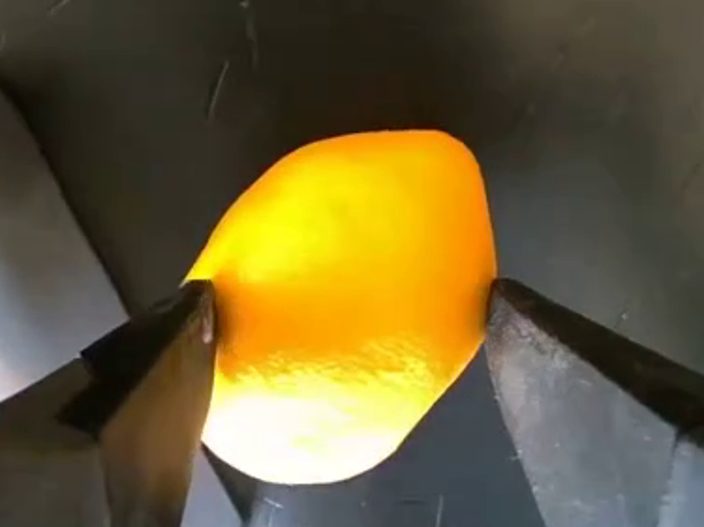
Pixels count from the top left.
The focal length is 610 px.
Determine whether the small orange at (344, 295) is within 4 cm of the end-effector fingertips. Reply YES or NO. YES
